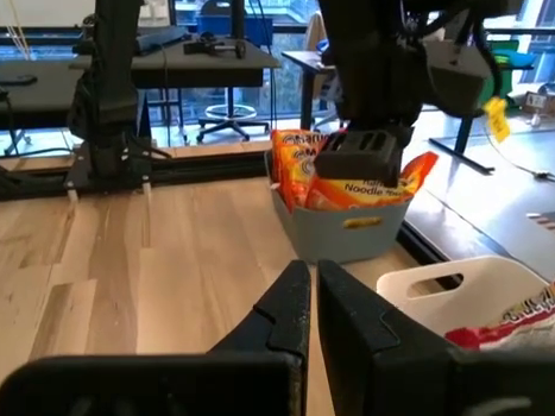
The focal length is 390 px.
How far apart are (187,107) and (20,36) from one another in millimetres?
1314

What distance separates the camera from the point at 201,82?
2.814 ft

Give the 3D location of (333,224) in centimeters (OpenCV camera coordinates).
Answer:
(6.0, 1.7, 41.1)

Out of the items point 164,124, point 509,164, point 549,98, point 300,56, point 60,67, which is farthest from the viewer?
point 549,98

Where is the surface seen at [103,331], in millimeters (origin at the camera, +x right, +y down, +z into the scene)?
(-161, 114, 355)

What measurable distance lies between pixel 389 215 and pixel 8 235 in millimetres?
469

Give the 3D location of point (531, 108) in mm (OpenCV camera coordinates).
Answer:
(2851, -1114, 4266)

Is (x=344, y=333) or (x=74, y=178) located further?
(x=74, y=178)

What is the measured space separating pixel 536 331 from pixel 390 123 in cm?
17.7

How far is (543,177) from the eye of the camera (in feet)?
9.22

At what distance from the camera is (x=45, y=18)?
8.767ft

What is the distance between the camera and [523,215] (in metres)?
2.30

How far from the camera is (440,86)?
27.8cm

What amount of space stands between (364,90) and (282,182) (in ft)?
0.70

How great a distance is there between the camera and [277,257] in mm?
464

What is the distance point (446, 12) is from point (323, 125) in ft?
10.30

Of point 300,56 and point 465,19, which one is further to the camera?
point 300,56

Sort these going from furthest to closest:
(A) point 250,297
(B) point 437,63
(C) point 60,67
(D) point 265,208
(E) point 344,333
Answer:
(C) point 60,67
(D) point 265,208
(A) point 250,297
(B) point 437,63
(E) point 344,333

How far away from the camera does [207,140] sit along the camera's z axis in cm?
325.5

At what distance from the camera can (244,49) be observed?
2.984 feet

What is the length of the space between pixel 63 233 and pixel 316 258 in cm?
32.7

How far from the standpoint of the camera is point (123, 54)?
48.9 centimetres

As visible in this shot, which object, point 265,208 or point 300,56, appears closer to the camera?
point 265,208
